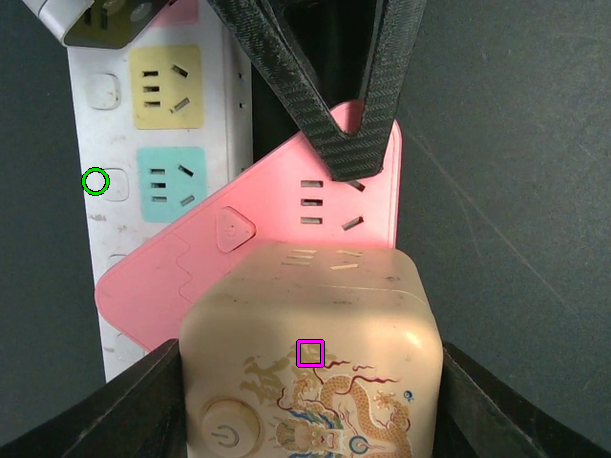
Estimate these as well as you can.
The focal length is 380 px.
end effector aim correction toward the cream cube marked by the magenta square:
0.00m right / 0.02m up
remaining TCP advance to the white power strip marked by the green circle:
0.09m
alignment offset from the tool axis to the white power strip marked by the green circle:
0.10m left / 0.02m up
